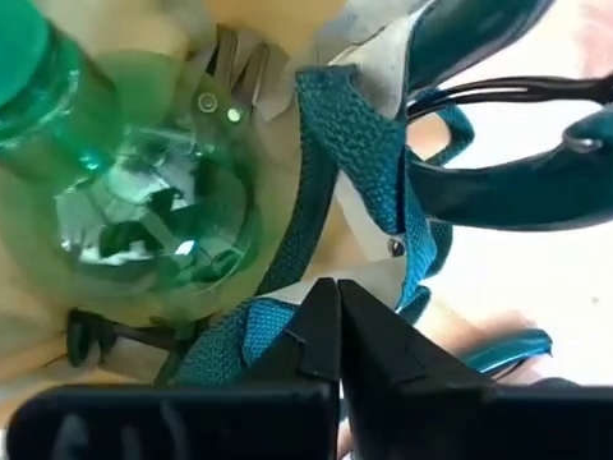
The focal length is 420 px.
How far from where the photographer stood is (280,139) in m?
0.208

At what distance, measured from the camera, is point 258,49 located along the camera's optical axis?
20.7 centimetres

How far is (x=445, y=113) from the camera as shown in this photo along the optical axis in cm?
21.5

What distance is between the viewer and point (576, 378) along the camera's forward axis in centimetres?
23.6

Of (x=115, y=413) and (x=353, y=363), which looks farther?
(x=353, y=363)

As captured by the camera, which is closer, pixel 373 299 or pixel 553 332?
pixel 373 299

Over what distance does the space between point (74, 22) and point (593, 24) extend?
26.2 centimetres

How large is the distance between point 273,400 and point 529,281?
232 mm

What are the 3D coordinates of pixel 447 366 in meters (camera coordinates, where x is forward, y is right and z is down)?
(0.064, 0.022, 0.021)

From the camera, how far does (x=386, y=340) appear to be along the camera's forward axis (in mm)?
72

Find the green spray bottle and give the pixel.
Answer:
(87, 168)

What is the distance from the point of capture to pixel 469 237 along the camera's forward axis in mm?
225

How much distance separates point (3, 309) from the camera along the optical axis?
19.6 cm

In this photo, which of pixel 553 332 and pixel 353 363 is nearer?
pixel 353 363

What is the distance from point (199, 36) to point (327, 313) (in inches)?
6.87

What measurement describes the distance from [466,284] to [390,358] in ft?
0.582

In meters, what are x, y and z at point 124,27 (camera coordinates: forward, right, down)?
(0.196, -0.087, -0.097)

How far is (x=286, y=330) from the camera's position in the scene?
0.076m
